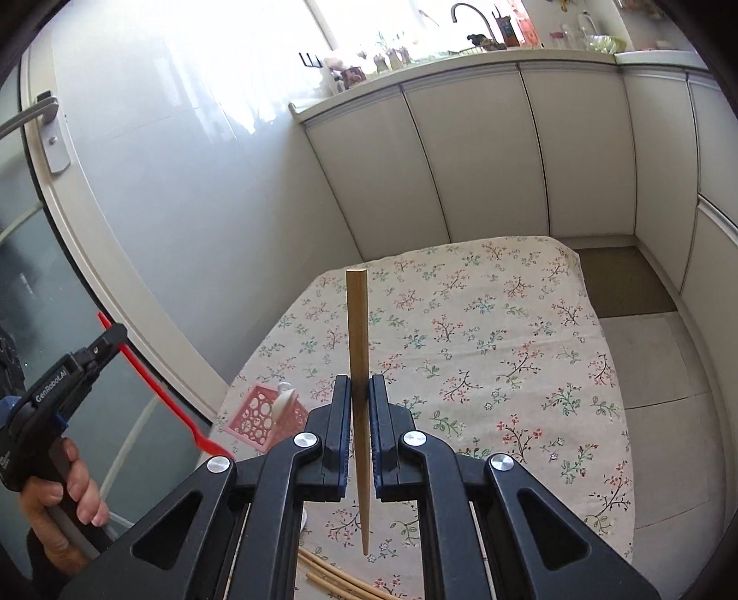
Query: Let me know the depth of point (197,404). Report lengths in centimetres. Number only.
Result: 41.7
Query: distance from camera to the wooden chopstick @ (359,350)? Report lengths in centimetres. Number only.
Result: 10.9
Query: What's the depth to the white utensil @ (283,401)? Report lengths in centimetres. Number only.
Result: 26.0
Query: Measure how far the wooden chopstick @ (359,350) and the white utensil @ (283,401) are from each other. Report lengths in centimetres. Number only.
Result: 18.3
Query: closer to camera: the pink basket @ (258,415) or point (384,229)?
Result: pink basket @ (258,415)
